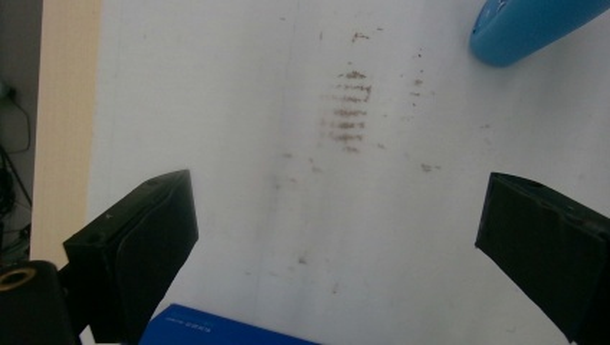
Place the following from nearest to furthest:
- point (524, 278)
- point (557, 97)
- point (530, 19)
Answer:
point (524, 278)
point (530, 19)
point (557, 97)

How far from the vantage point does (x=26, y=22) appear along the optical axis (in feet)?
3.645

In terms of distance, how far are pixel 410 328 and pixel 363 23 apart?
281 mm

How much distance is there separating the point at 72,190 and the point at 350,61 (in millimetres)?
344

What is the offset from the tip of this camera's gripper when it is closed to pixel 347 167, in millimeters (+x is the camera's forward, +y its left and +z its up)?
(173, -29, 12)

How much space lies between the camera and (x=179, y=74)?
12.03 inches

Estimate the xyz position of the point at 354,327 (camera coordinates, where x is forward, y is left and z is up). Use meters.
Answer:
(0.300, -0.047, -0.149)

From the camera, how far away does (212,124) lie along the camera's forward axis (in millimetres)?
305

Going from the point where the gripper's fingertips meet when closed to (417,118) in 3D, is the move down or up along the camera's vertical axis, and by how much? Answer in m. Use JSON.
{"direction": "up", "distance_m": 0.055}

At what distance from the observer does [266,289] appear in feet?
1.022

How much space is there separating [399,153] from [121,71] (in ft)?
0.940

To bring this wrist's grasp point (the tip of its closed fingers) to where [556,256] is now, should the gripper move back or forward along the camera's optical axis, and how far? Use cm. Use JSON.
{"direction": "back", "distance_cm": 5.0}

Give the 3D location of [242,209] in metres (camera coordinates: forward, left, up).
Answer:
(0.308, 0.062, -0.036)

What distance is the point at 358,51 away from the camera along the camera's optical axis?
0.903 ft

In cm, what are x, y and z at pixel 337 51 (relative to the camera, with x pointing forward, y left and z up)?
(27.8, -2.8, 10.9)

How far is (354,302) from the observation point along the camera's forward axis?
29.7 centimetres

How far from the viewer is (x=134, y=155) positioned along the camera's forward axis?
32.3 centimetres

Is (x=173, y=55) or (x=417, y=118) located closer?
(x=417, y=118)

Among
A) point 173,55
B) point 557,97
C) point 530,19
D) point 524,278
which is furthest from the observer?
point 173,55

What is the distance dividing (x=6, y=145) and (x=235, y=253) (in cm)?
137.0

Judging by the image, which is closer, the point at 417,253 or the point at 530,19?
the point at 530,19

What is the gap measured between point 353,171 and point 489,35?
146 millimetres

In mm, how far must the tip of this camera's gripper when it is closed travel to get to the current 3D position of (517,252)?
58

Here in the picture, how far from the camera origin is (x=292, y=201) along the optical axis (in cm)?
29.8

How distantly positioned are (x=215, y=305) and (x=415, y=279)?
20.2cm

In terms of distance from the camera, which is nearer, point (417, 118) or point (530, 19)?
point (530, 19)

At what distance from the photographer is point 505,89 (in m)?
0.259
